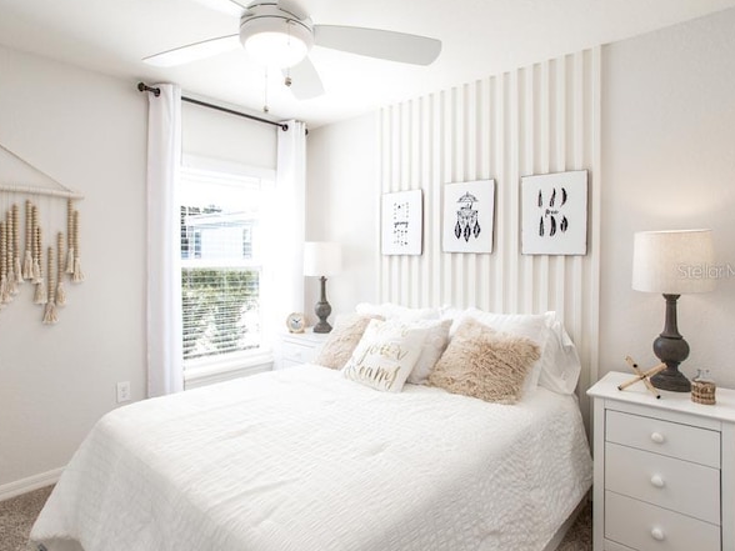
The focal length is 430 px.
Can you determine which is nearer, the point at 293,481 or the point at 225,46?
the point at 293,481

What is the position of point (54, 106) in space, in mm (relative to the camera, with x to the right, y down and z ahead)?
(-1873, -1010, 2516)

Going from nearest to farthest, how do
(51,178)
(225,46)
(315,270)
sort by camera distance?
(225,46) < (51,178) < (315,270)

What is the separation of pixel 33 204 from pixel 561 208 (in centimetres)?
305

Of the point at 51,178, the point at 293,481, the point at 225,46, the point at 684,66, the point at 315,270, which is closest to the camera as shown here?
the point at 293,481

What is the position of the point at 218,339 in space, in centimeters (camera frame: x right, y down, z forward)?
(-122, 52, 346)

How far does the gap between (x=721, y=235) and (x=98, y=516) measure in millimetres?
2907

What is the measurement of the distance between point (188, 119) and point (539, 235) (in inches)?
100

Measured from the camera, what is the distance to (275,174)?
365cm

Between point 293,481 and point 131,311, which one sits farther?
point 131,311

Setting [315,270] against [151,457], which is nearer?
[151,457]

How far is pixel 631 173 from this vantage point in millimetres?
2268

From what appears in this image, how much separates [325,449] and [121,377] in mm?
1991

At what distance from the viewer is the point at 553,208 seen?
2.48 m

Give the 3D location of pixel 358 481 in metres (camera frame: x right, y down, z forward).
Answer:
(-0.03, 0.63, 1.31)

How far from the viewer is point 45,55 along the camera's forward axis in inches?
96.3

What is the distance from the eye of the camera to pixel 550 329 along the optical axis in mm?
2361

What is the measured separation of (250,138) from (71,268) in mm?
1635

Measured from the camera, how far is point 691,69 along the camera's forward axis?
6.86 feet

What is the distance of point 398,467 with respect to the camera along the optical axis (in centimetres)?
140

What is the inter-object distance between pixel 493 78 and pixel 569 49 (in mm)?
478

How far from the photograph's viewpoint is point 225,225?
3478 mm

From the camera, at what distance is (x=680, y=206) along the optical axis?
7.03 feet
